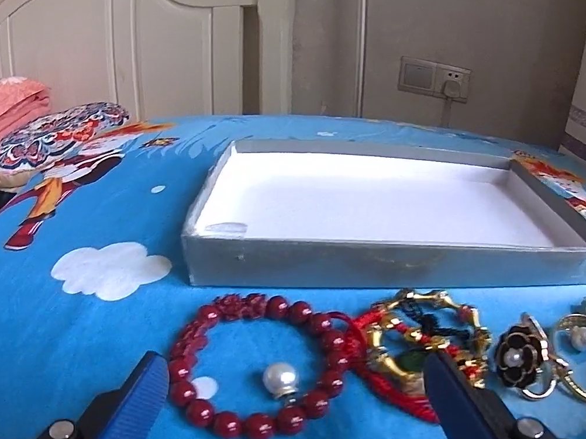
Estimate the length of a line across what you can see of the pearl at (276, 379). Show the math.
Physical span: about 1.4 cm
Opposite edges: (263, 383), (297, 374)
Apparent span = sqrt((297 - 263)^2 + (383 - 374)^2) = 35 px
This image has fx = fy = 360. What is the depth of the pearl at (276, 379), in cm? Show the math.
Depth = focal length * physical span / apparent span = 360 * 1.4 / 35 = 14.4 cm
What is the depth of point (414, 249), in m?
0.183
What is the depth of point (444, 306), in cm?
18.5
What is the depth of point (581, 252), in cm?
18.6
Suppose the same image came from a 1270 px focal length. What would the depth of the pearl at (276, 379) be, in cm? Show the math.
Depth = focal length * physical span / apparent span = 1270 * 1.4 / 35 = 50.8 cm
